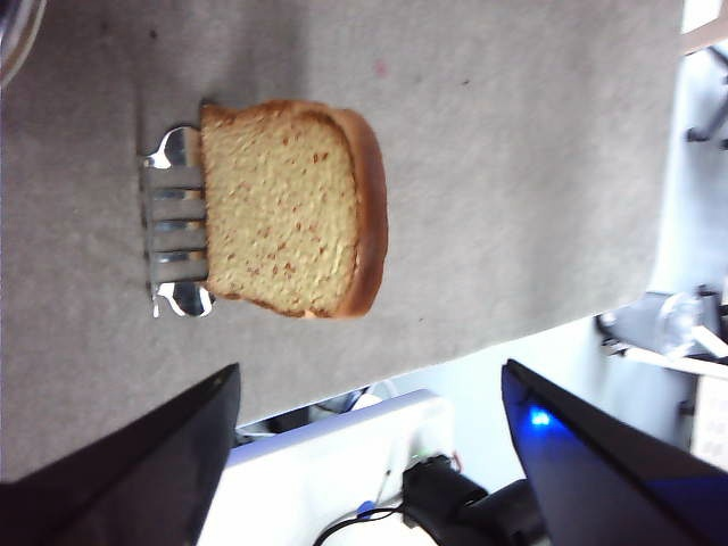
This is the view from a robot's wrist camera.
Could you work out the distance between the bread at (x=283, y=204) and the rack at (x=178, y=232)? Tell me briefly. -> About 9.3 centimeters.
What is the distance between the camera and the rack at (x=178, y=232)? Tell me briefly. -> Close to 32.0 centimeters.
How far is the bread at (x=283, y=204) from me, looking through this camera? Tell me briefly. -> 26.5 centimeters, roughly.
